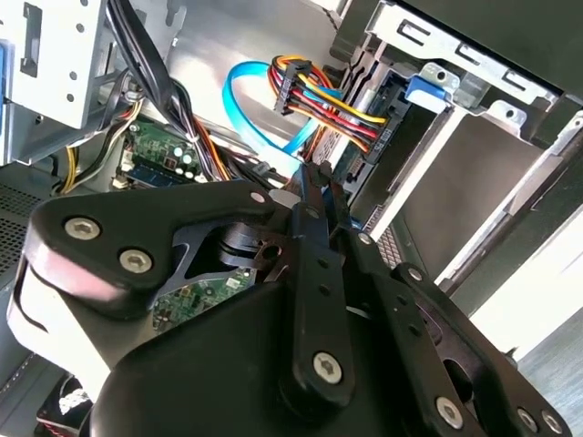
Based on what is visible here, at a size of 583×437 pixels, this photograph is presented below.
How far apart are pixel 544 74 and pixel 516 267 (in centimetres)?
9.0

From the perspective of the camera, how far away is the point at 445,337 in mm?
101

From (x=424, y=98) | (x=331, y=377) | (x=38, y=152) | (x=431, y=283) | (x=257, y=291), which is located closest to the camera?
(x=331, y=377)

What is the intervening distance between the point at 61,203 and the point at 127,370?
38 millimetres

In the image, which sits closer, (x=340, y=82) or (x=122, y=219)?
(x=122, y=219)

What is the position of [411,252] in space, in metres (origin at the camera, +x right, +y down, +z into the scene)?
(0.091, 0.027, 0.271)

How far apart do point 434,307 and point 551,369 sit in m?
2.038

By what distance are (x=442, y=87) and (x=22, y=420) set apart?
0.407 metres

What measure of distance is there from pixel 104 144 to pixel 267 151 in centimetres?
22.7

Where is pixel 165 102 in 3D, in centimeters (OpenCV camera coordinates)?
(-7.8, -7.1, 22.5)

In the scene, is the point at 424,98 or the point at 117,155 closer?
the point at 424,98

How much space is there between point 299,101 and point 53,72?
10.6cm

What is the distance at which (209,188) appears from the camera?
0.105m

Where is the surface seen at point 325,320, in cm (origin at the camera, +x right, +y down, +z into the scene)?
(0.7, 2.1, 7.4)

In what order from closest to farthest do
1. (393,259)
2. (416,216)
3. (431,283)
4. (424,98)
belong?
(431,283), (424,98), (393,259), (416,216)

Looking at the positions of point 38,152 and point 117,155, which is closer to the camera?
point 38,152

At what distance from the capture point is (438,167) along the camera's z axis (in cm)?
28.6

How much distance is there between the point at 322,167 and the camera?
158 mm

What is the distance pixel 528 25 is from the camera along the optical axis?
5.00 inches

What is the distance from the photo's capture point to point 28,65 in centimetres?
15.2

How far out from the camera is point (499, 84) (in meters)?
0.141

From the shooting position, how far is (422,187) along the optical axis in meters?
0.299

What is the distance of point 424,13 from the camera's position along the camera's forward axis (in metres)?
0.129
